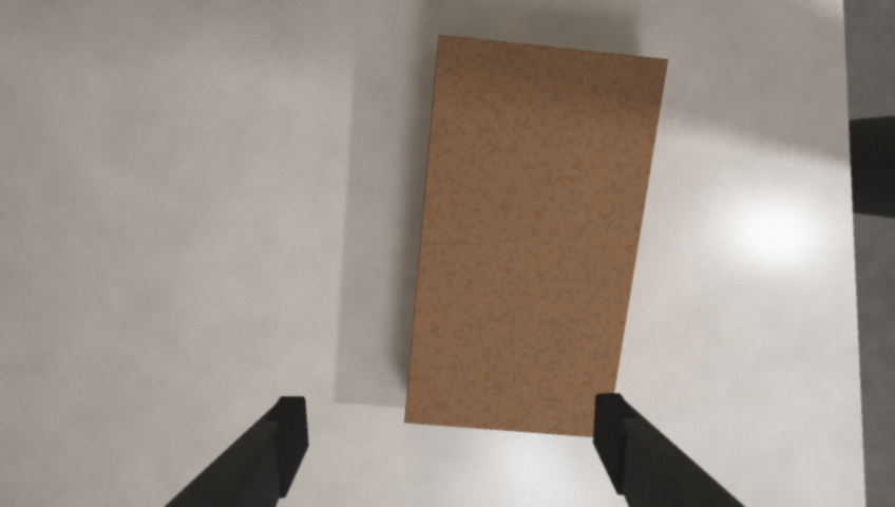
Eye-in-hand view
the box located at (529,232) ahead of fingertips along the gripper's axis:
198 millimeters
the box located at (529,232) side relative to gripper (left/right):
right
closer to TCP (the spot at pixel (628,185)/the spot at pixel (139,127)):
the spot at pixel (628,185)
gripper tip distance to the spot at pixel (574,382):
229 millimeters
